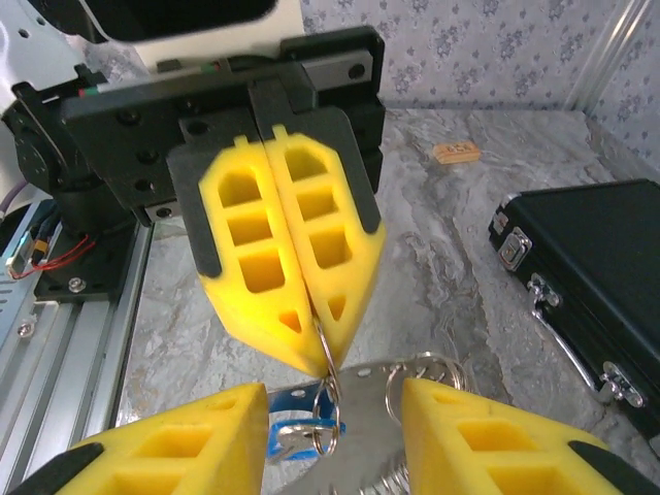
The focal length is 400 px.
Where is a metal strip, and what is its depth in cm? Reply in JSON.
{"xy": [601, 66], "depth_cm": 70.7}
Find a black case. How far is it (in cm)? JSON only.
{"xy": [581, 244], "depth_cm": 36.2}
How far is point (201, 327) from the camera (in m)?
0.344
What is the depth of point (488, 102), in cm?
74.5
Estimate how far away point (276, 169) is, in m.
0.109
